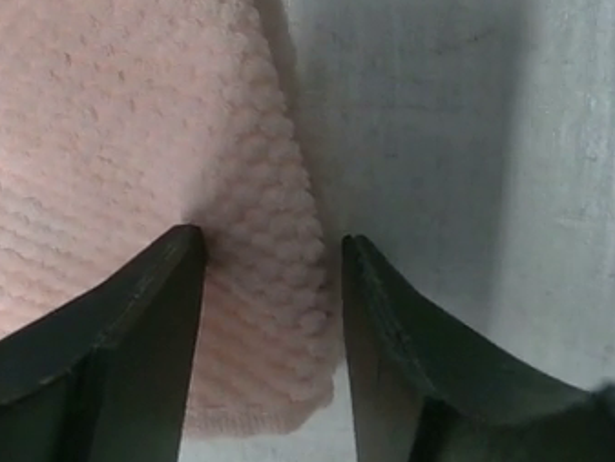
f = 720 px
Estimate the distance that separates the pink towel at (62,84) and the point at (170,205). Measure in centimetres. 3.4 cm
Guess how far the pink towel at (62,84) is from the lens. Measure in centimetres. 14.7 cm
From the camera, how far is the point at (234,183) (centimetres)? 14.3 cm
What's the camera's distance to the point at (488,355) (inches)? 3.4 in
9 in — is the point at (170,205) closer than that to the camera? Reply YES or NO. YES
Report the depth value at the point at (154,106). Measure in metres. 0.143 m
